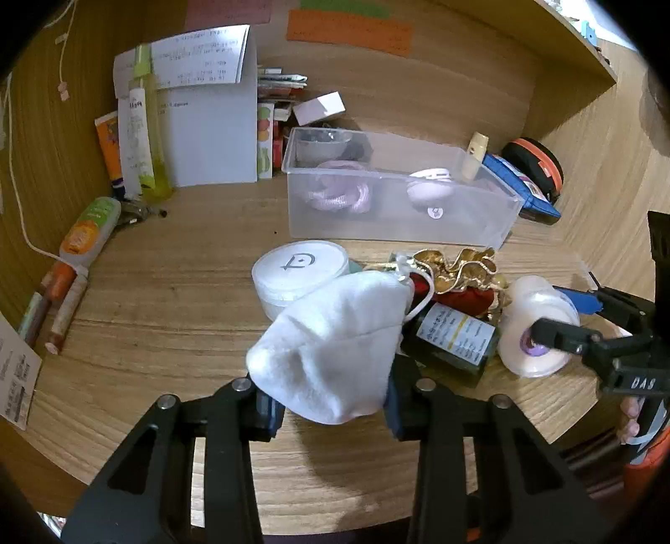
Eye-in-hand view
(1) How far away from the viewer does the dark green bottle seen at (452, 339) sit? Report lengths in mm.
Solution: 135 mm, roughly.
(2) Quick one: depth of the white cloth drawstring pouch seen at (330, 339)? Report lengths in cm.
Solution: 8.2 cm or so.
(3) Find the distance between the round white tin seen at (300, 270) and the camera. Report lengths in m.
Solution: About 0.158 m from the camera.
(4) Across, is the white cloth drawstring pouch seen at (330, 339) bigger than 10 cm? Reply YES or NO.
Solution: NO.
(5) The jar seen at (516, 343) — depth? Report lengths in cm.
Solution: That's 13.2 cm.
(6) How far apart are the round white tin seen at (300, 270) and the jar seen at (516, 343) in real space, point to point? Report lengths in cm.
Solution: Straight line: 15.0 cm.
